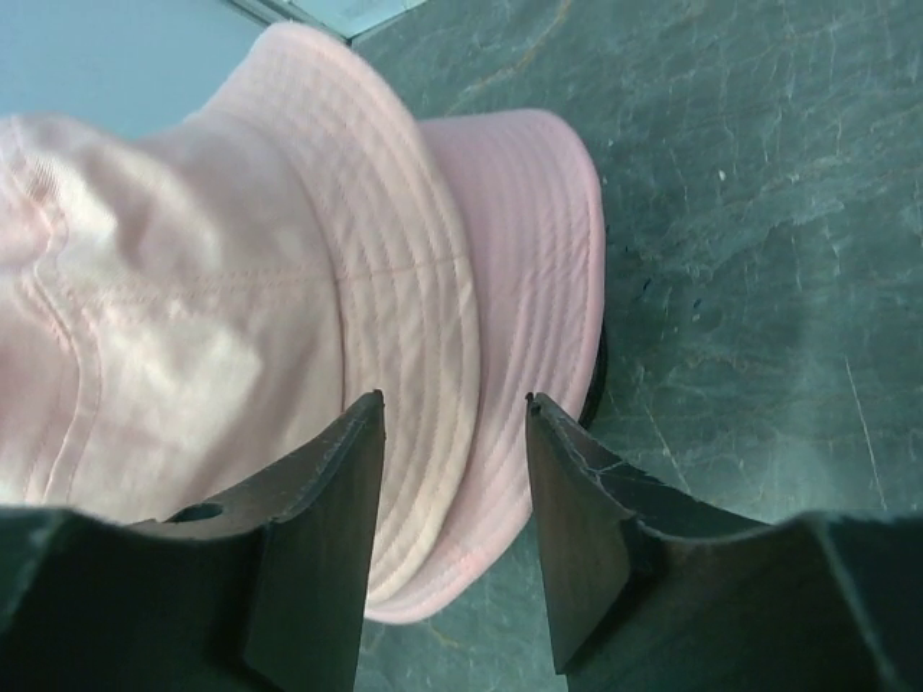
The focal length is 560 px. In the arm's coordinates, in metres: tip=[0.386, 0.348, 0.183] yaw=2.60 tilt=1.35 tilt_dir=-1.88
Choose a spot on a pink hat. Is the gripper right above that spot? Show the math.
Pink hat: at (261, 263)
Going straight down, the gripper lands at: (720, 473)
Error right in the picture ~ -0.046 m
Error up in the picture ~ 0.049 m
Picture right, in the arm's axes = (cos(yaw), sin(yaw)) = (cos(2.60), sin(2.60)) = (-0.857, 0.516)
Picture up, in the arm's axes = (-sin(yaw), cos(yaw)) = (-0.516, -0.857)
Move = error right * picture right + error up * picture up = -0.046 * (-0.857, 0.516) + 0.049 * (-0.516, -0.857) = (0.014, -0.066) m
Target = tip + move = (0.386, 0.348) + (0.014, -0.066) = (0.400, 0.282) m
Length of the move = sqrt(0.014**2 + (-0.066)**2) = 0.067 m
Lined up (within 0.02 m)? 0.067 >= 0.02, so no
